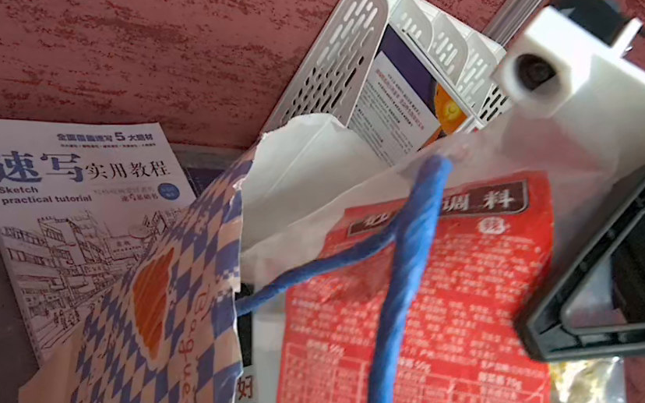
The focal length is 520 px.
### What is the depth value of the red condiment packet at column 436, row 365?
0.181 m

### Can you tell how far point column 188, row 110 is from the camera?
0.685 m

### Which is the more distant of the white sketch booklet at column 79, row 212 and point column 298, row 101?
Point column 298, row 101

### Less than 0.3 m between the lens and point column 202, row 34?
No

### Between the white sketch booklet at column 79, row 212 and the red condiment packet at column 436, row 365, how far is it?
0.426 m

